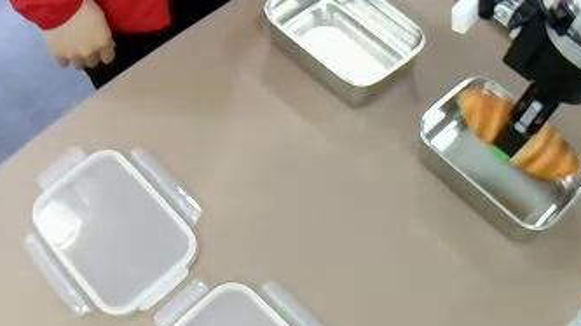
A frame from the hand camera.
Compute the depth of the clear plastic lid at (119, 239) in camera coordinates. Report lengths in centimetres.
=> 66.4 cm
